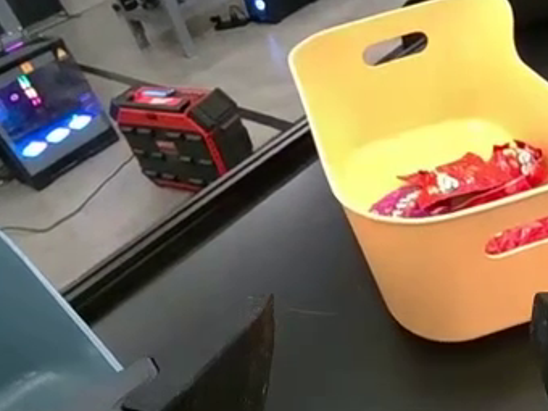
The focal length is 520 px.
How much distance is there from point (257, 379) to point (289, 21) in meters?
3.498

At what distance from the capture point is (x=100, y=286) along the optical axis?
446mm

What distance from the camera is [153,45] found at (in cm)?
370.5

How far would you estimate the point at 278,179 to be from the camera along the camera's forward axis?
511 millimetres

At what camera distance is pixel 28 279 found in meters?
0.319

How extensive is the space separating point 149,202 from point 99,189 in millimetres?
338

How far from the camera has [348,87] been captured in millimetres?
460

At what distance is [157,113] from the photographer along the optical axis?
1898 millimetres

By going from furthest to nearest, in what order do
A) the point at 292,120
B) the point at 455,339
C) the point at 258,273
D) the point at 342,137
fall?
the point at 292,120 > the point at 342,137 > the point at 258,273 > the point at 455,339

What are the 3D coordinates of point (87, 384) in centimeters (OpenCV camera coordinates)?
(-12.1, 11.9, 36.3)

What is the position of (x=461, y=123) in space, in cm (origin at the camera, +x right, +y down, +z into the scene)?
(17.7, -7.8, 47.4)

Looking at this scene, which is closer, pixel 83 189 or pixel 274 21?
pixel 83 189

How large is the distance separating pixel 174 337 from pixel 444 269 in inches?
8.72

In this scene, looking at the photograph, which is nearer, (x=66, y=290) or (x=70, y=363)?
(x=70, y=363)

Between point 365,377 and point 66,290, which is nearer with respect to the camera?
point 365,377

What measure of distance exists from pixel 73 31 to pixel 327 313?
184.70 inches

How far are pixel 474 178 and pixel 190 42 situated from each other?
3217 mm

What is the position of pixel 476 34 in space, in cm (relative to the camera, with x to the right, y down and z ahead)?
(17.2, -14.5, 42.8)

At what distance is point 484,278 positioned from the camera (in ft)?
0.837

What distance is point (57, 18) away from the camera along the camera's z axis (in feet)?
15.162

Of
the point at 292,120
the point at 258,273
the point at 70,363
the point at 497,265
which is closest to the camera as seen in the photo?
the point at 497,265

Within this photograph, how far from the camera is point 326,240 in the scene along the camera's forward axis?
1.391 feet

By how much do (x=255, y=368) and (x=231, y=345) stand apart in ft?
0.048
